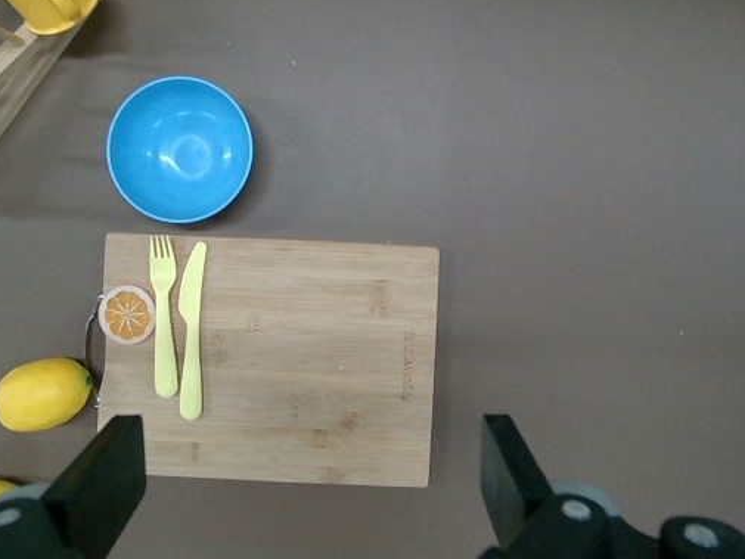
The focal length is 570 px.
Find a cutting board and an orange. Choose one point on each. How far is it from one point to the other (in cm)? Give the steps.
Cutting board: at (320, 329), depth ≈ 56.3 cm
Orange: at (127, 308), depth ≈ 55.8 cm
Offset across the image ≈ 19.0 cm
Depth offset = 56.3 - 55.8 = 0.5 cm
Distance = sqrt(offset across the image^2 + depth offset^2) = sqrt(19.0^2 + 0.5^2) = 19.0 cm
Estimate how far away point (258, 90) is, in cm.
57.8
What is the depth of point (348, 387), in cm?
56.2
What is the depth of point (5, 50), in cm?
52.3
